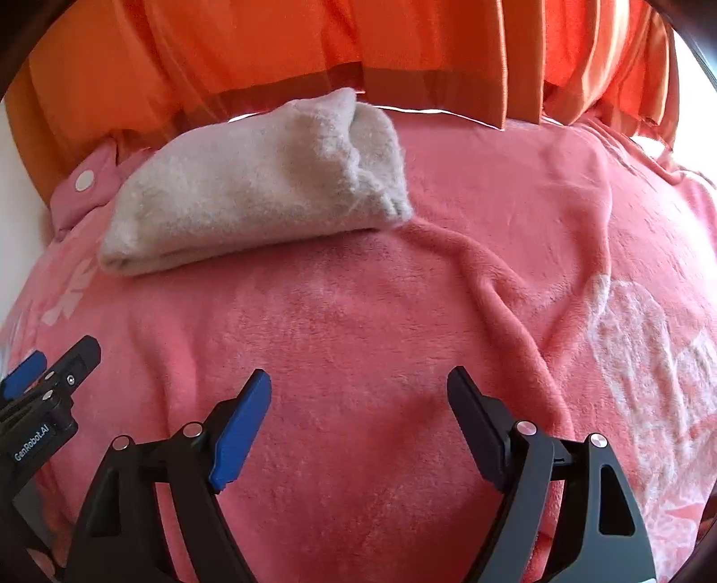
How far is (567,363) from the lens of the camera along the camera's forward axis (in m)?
0.113

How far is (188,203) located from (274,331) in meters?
0.103

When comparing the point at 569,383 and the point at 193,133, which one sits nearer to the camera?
the point at 569,383

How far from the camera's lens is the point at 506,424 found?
0.237 ft

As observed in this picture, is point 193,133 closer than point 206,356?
No

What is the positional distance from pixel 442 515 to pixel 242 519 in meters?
0.088

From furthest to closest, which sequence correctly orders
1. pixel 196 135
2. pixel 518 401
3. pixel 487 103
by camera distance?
pixel 487 103 → pixel 196 135 → pixel 518 401

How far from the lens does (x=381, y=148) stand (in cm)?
16.5

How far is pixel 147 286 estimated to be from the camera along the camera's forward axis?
0.170 metres

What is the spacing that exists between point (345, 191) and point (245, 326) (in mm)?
90

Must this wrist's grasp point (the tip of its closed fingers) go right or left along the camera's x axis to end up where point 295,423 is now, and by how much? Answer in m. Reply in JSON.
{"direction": "left", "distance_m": 0.030}

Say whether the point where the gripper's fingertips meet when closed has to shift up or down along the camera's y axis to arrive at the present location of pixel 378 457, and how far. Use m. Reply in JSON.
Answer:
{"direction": "down", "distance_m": 0.029}

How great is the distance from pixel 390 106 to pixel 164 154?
1.196 feet

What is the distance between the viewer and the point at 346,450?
0.347 ft

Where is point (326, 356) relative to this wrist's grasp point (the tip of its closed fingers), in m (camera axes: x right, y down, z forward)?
(-0.017, -0.010, 0.000)

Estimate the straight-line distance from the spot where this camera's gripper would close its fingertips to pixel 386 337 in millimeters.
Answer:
22

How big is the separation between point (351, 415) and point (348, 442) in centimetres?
1.2

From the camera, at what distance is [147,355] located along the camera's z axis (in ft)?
0.432

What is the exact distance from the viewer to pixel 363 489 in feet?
0.316

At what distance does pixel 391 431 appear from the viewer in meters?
0.109

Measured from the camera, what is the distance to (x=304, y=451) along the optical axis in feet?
0.349

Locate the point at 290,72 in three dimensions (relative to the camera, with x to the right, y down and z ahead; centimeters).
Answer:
(-12.1, -39.6, 34.8)

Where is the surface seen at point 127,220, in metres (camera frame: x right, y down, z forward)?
(-0.172, -0.060, 0.145)

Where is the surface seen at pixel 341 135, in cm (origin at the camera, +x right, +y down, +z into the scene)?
(-1.2, -10.5, 15.3)

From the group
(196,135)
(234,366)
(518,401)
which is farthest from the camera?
(196,135)

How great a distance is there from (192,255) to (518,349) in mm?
201

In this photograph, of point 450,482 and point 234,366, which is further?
point 234,366
